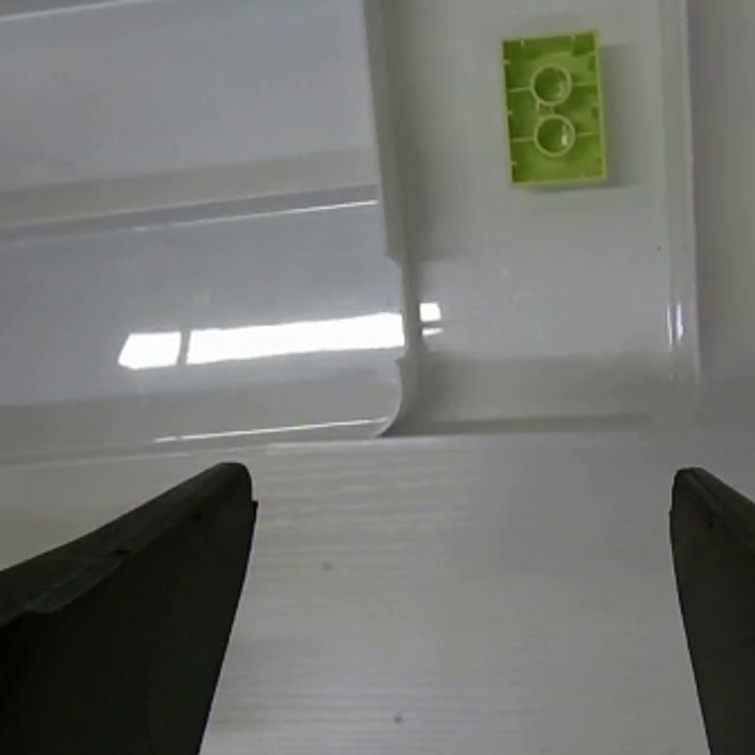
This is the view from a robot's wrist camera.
Give the straight-line distance between the lime lego near (556, 111) and the tool tip. In cm, please. No need to be exact. Just the number.

17

